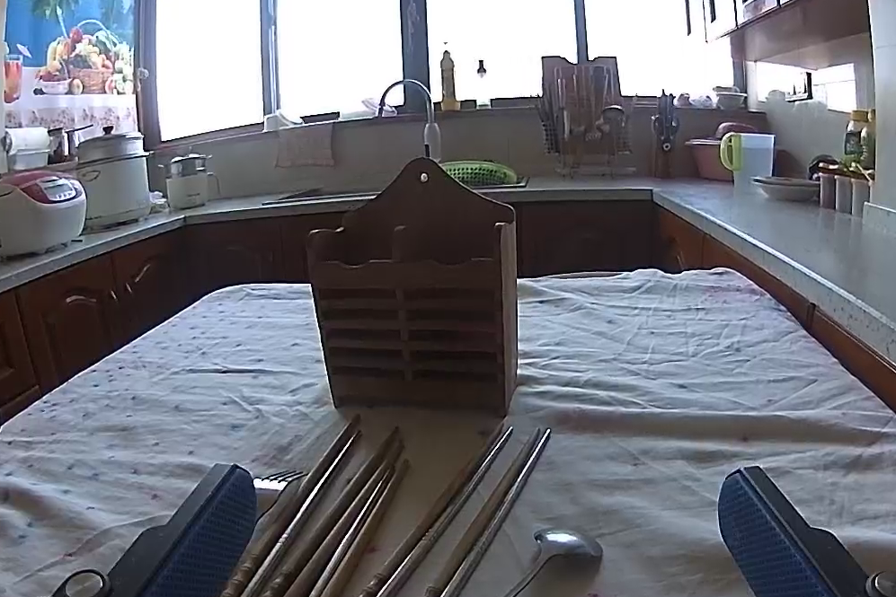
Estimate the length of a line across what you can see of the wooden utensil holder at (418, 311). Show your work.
Physical size ≈ 19.1 cm
Edges: (411, 162), (411, 408)
Size in the image = 408 − 162 = 246 px
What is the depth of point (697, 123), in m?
1.78
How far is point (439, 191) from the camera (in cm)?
42.4
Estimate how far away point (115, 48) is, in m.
1.86
